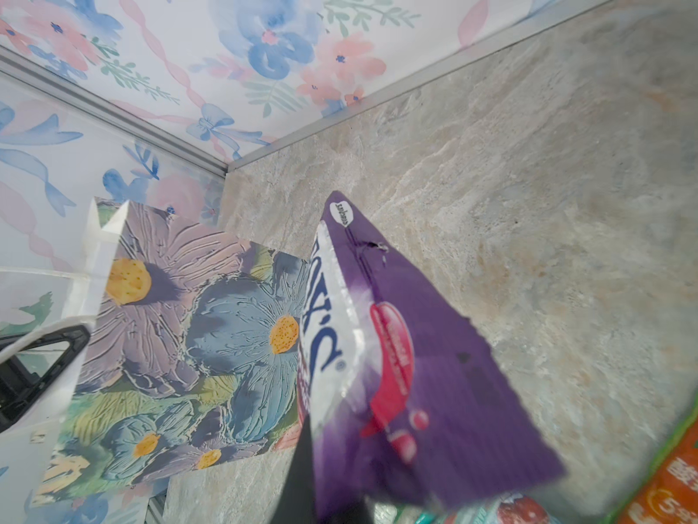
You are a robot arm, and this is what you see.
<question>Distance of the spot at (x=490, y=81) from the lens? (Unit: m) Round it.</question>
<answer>0.33</answer>
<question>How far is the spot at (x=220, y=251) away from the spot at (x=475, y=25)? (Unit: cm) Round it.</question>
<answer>37</answer>
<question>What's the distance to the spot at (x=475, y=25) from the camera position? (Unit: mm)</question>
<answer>355</answer>
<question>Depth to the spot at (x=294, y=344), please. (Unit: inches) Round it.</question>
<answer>12</answer>
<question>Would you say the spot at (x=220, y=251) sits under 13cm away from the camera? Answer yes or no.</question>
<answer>No.</answer>
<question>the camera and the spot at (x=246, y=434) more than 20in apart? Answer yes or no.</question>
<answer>No.</answer>
